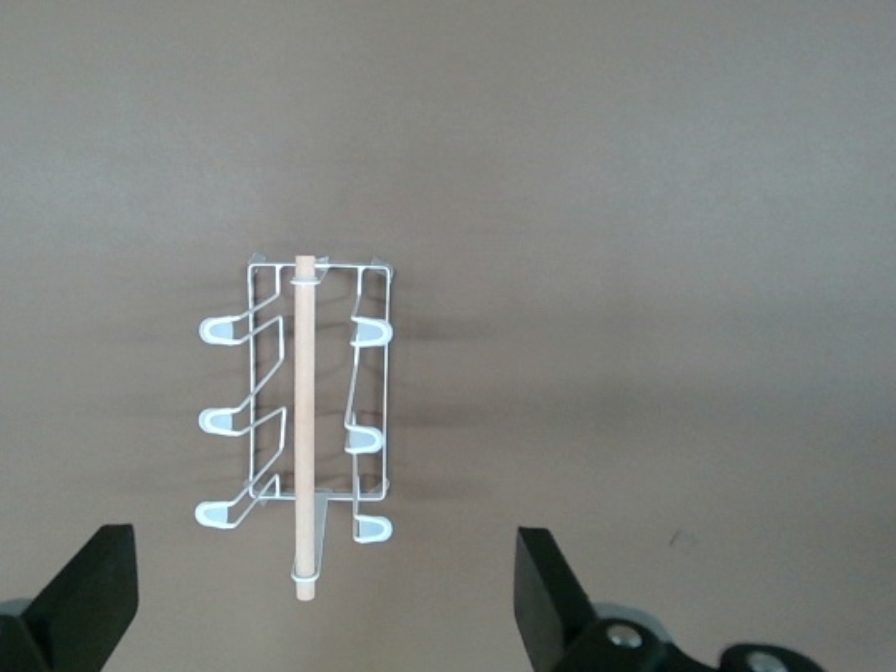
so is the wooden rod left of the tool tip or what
Yes.
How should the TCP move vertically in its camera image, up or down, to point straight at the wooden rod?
Up.
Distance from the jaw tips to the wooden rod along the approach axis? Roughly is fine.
28 centimetres.
